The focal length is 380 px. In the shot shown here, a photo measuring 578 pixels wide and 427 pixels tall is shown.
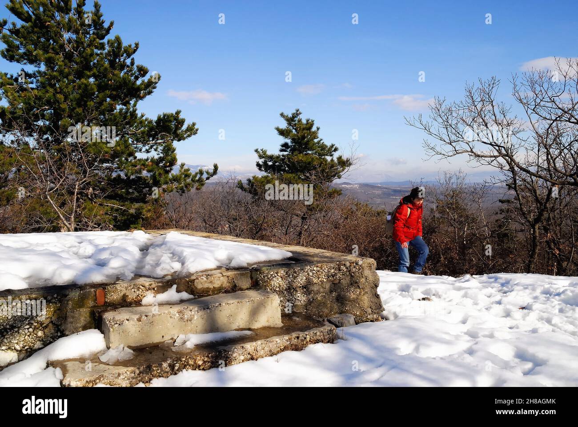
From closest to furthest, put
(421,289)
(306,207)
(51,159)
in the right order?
(421,289)
(51,159)
(306,207)

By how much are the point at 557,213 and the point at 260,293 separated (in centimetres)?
1076

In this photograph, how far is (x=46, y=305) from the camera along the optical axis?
239 cm

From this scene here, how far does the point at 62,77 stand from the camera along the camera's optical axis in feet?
42.5

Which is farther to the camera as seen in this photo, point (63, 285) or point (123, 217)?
point (123, 217)

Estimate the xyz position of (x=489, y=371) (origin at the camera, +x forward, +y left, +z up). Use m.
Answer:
(2.36, -1.25, -0.99)

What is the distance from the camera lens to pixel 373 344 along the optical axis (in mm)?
2795

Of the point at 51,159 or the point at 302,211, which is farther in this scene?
the point at 302,211

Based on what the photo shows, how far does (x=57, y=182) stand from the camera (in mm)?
11023

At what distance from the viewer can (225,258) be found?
11.2 ft

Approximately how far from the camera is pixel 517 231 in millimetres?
10781

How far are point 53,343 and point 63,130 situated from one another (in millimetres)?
12674

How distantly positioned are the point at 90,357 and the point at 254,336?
3.31 feet

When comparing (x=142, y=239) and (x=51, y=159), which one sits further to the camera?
(x=51, y=159)

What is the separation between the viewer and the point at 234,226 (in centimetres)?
1491

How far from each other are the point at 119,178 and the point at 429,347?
545 inches

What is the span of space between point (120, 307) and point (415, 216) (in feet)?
17.8

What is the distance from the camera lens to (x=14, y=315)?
89.7 inches

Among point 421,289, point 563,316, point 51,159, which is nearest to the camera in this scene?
point 563,316

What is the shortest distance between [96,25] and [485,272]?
16.0 m

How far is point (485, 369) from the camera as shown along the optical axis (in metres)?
2.39

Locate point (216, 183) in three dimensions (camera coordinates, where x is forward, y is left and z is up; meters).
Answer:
(16.62, 3.19, 1.32)

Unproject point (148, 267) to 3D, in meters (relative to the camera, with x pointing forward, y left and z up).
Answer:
(3.05, 1.13, -0.44)
